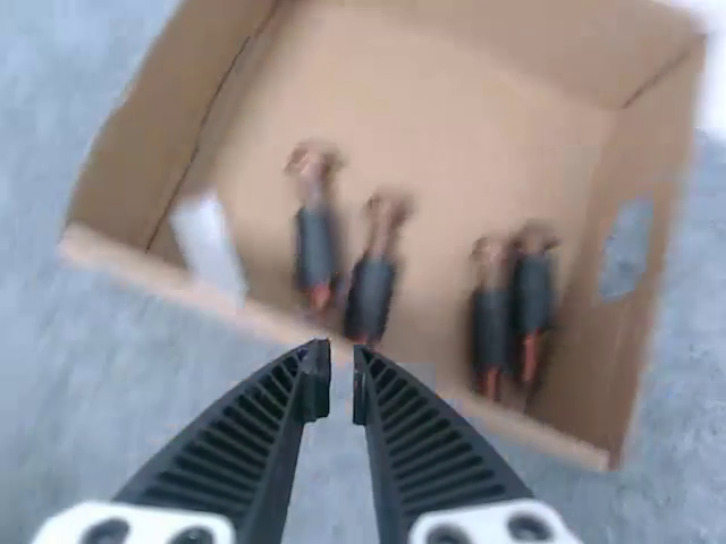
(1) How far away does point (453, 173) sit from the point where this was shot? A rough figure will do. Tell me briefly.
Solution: About 252 millimeters.
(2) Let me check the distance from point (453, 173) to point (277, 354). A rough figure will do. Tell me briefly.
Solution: Approximately 120 millimeters.
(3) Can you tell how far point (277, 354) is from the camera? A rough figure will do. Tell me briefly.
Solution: Roughly 222 millimeters.
